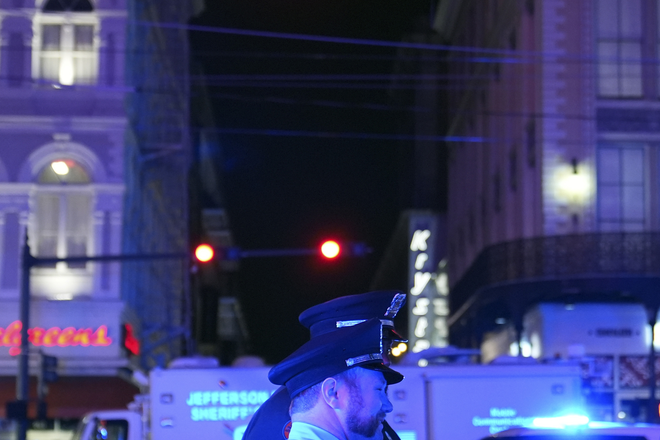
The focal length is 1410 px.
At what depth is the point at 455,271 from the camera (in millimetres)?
54745

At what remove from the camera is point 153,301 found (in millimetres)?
45928

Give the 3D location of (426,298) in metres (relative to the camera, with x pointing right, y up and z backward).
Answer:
(3.95, -3.22, -57.21)

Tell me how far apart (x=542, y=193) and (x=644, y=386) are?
208 inches

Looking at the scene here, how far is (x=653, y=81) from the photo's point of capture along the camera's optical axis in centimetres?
3395

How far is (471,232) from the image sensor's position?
47796 millimetres

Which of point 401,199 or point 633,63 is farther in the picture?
point 401,199

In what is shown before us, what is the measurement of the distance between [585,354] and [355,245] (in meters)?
7.83

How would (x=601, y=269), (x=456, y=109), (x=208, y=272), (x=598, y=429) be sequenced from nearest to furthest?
(x=598, y=429)
(x=601, y=269)
(x=456, y=109)
(x=208, y=272)

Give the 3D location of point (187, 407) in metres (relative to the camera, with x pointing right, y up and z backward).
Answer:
(-2.34, -3.07, -23.10)

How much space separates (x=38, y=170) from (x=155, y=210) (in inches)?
413

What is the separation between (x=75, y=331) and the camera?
3490 cm

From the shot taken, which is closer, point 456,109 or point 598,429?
point 598,429

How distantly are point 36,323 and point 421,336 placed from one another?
22.7 m

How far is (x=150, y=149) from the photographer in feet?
137

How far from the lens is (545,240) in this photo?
3320 cm

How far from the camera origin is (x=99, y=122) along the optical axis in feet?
115

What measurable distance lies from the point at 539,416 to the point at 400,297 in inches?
703

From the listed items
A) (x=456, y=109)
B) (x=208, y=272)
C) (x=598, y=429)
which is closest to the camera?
(x=598, y=429)

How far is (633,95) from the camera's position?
1334 inches

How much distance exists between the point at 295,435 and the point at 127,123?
32.8m

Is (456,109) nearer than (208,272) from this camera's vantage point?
Yes

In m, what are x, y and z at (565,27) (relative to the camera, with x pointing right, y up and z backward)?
(5.60, 4.58, -33.46)
